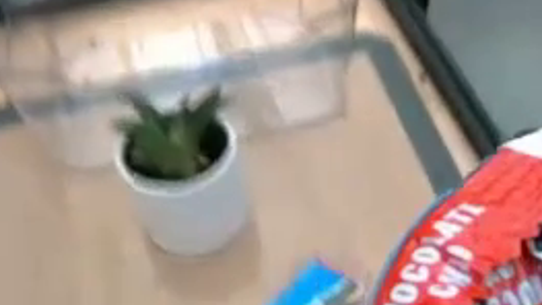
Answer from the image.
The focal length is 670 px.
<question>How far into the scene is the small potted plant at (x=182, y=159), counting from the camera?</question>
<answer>Depth: 42.4 centimetres.</answer>
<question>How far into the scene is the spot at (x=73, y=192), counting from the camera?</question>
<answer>Depth: 51.2 centimetres.</answer>
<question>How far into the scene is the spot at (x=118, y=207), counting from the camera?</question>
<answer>Depth: 49.9 centimetres.</answer>
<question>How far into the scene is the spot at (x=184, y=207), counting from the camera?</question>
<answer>Depth: 42.0 centimetres.</answer>
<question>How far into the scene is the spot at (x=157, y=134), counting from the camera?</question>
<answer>Depth: 42.7 centimetres.</answer>
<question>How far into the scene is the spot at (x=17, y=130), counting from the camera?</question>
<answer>Depth: 55.9 centimetres.</answer>
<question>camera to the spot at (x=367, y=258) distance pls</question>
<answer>Estimated at 44.5 centimetres.</answer>
